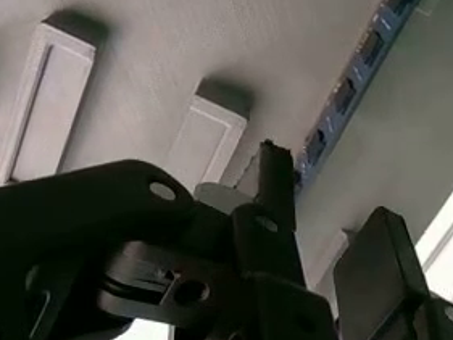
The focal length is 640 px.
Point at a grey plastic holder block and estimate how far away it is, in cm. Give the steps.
Pixel: (63, 47)
Endpoints: (17, 93), (77, 112)
Size in pixels = sqrt((77 - 17)**2 + (112 - 93)**2) = 63 px
Physical size ~ 1.7 cm
Distance = focal length * physical size / size in pixels = 640 * 1.7 / 63 = 17.3 cm
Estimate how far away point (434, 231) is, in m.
0.229
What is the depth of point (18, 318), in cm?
7.6
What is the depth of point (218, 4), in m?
0.183
